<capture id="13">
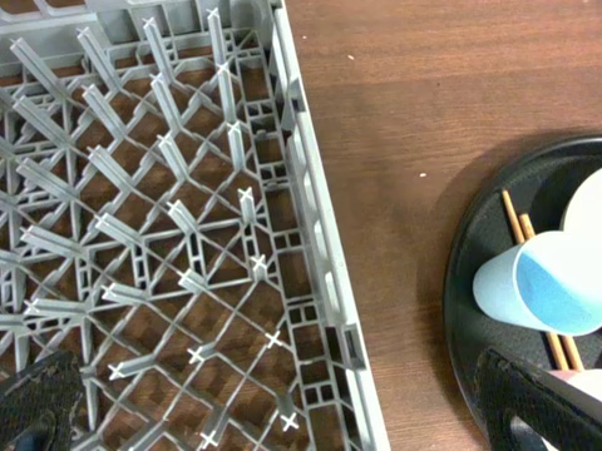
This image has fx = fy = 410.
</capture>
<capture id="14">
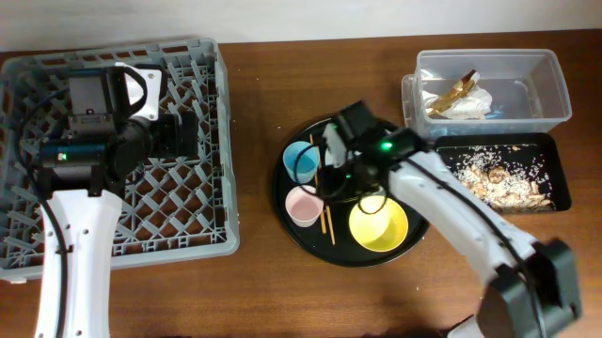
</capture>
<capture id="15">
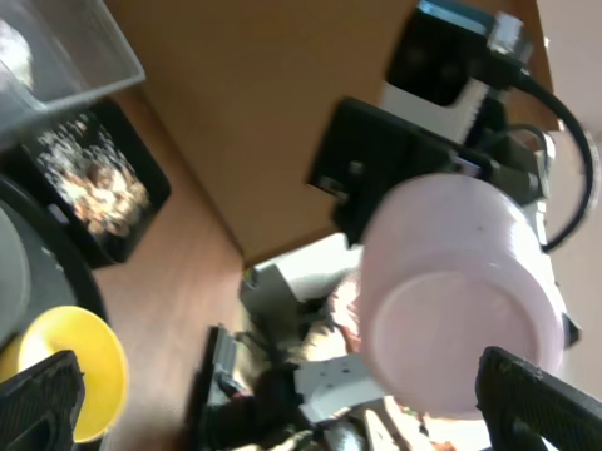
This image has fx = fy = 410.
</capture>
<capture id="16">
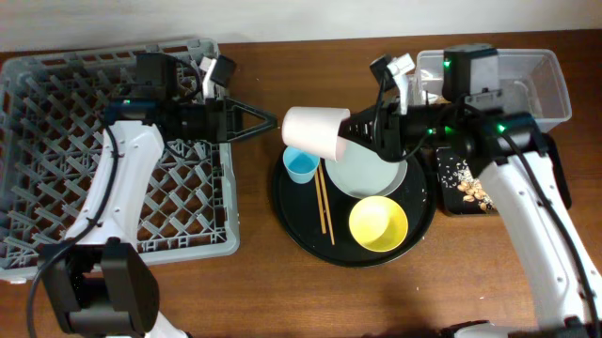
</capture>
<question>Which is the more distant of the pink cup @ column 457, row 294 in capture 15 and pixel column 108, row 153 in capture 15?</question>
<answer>pixel column 108, row 153 in capture 15</answer>
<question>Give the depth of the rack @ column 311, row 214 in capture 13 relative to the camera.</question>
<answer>32.3 cm</answer>
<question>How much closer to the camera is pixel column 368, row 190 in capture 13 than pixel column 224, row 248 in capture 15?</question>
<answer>51.9 cm</answer>
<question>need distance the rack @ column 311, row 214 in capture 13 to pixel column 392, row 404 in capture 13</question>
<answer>18.5 cm</answer>
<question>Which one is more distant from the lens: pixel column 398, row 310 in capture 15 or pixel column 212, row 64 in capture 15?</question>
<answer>pixel column 212, row 64 in capture 15</answer>
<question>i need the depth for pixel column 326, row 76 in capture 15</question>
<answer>84.3 cm</answer>
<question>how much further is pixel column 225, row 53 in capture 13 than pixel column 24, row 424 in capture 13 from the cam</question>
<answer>33.9 cm</answer>
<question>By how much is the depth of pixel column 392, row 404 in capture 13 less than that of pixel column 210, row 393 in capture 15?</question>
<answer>23.0 cm</answer>
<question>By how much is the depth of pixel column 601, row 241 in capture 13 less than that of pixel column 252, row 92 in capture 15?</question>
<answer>45.0 cm</answer>
